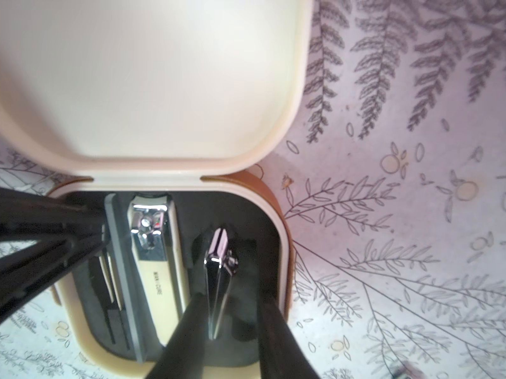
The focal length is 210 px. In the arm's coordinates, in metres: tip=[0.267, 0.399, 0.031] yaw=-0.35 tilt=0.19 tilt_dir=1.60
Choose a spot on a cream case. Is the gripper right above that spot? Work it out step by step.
Cream case: pixel (134, 82)
Spot straight below the gripper: (232, 296)
Offset right in the picture ≈ -0.032 m
Offset up in the picture ≈ 0.086 m
Picture right, in the arm's axes = (cos(yaw), sin(yaw)) = (cos(-0.35), sin(-0.35)) = (0.939, -0.343)
Picture up, in the arm's axes = (-sin(yaw), cos(yaw)) = (0.343, 0.939)
Move = offset right · picture right + offset up · picture up = -0.032 · (0.939, -0.343) + 0.086 · (0.343, 0.939) = (-0.001, 0.092) m
New position = tip + move = (0.267, 0.399) + (-0.001, 0.092) = (0.266, 0.491) m
Length of the move = √((-0.001)² + 0.092²) = 0.092 m
Lined up (within 0.02 m)? 0.092 ≥ 0.02, so no
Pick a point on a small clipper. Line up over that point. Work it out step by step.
Small clipper: pixel (217, 262)
Spot straight below the gripper: (232, 296)
Offset right in the picture ≈ -0.006 m
Offset up in the picture ≈ 0.025 m
Picture right, in the arm's axes = (cos(yaw), sin(yaw)) = (cos(-0.35), sin(-0.35)) = (0.939, -0.343)
Picture up, in the arm's axes = (-sin(yaw), cos(yaw)) = (0.343, 0.939)
Move = offset right · picture right + offset up · picture up = -0.006 · (0.939, -0.343) + 0.025 · (0.343, 0.939) = (0.003, 0.026) m
New position = tip + move = (0.267, 0.399) + (0.003, 0.026) = (0.270, 0.425) m
Length of the move = √(0.003² + 0.026²) = 0.026 m
Lined up to begin with (within 0.02 m)? 0.026 ≥ 0.02, so no
